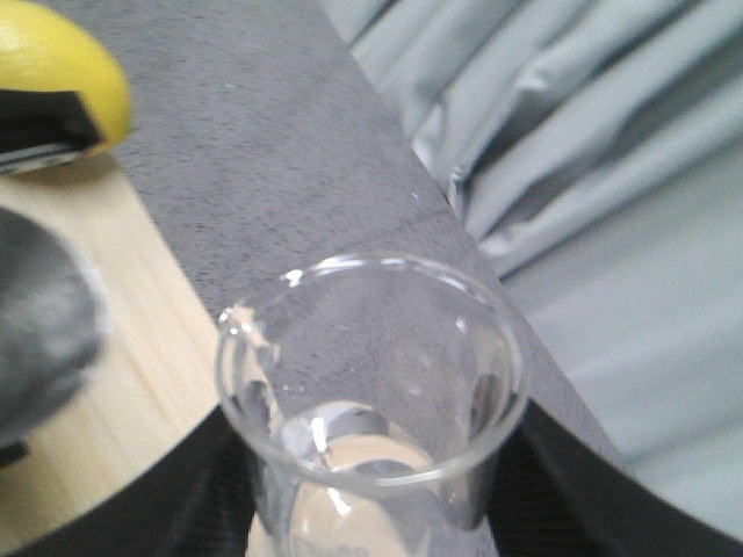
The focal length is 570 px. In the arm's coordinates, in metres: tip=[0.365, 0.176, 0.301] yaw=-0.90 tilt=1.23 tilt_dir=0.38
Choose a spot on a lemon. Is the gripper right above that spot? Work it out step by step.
Lemon: pixel (48, 55)
Going straight down, the gripper lands at: (379, 420)
Error right in the picture ≈ -0.101 m
Error up in the picture ≈ 0.168 m
Picture right, in the arm's axes = (cos(yaw), sin(yaw)) = (cos(-0.90), sin(-0.90)) = (0.622, -0.783)
Picture up, in the arm's axes = (-sin(yaw), cos(yaw)) = (0.783, 0.622)
Move = error right * picture right + error up * picture up = -0.101 * (0.622, -0.783) + 0.168 * (0.783, 0.622) = (0.069, 0.184) m
Target = tip + move = (0.365, 0.176) + (0.069, 0.184) = (0.434, 0.360) m
Length of the move = sqrt(0.069^2 + 0.184^2) = 0.197 m
Lined up (within 0.02 m)? 0.197 >= 0.02, so no
